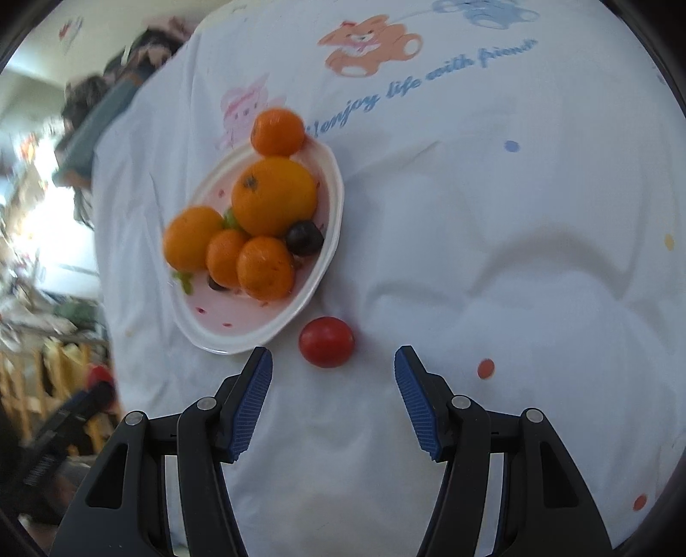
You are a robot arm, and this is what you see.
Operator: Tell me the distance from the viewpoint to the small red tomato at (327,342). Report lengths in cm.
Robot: Roughly 14.6 cm
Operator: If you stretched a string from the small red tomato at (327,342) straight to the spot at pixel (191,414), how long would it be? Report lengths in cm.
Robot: Roughly 9.0 cm
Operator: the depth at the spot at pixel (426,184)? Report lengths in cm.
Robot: Roughly 14.8 cm
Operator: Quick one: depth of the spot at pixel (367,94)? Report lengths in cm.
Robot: Roughly 18.2 cm
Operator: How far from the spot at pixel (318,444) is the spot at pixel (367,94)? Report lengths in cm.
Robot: Roughly 27.3 cm
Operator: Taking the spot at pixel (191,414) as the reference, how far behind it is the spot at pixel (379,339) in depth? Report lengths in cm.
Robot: Roughly 8.2 cm
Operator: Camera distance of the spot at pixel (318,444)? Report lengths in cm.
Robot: Roughly 15.2 cm
